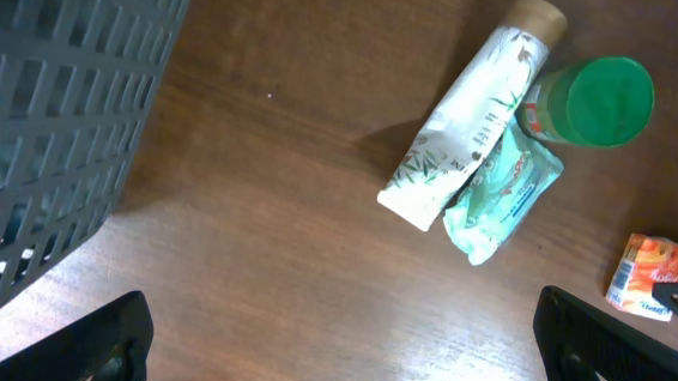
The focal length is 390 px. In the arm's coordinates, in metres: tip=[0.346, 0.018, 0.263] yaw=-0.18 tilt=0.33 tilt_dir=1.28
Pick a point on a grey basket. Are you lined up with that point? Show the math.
Grey basket: pixel (72, 20)
Spot straight below the gripper: (334, 172)
Offset right in the image ≈ -0.122 m
Offset up in the image ≈ 0.092 m
Image right, in the arm's axes = (cos(yaw), sin(yaw)) = (cos(-0.18), sin(-0.18)) = (0.984, -0.179)
Image up, in the arm's axes = (-sin(yaw), cos(yaw)) = (0.179, 0.984)
Move = offset right × image right + offset up × image up = -0.122 × (0.984, -0.179) + 0.092 × (0.179, 0.984) = (-0.104, 0.112) m
Goal = tip + move = (0.346, 0.018) + (-0.104, 0.112) = (0.242, 0.130) m
Length of the move = √((-0.104)² + 0.112²) = 0.153 m
Lined up (within 0.02 m)? 0.153 ≥ 0.02, so no
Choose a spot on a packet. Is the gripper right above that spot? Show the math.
Packet: pixel (521, 168)
Spot straight below the gripper: (334, 172)
Offset right in the image ≈ 0.156 m
Offset up in the image ≈ 0.010 m
Image right, in the arm's axes = (cos(yaw), sin(yaw)) = (cos(-0.18), sin(-0.18)) = (0.984, -0.179)
Image up, in the arm's axes = (-sin(yaw), cos(yaw)) = (0.179, 0.984)
Move = offset right × image right + offset up × image up = 0.156 × (0.984, -0.179) + 0.010 × (0.179, 0.984) = (0.155, -0.018) m
Goal = tip + move = (0.346, 0.018) + (0.155, -0.018) = (0.501, 0.000) m
Length of the move = √(0.155² + (-0.018)²) = 0.156 m
Lined up (within 0.02 m)? 0.156 ≥ 0.02, so no
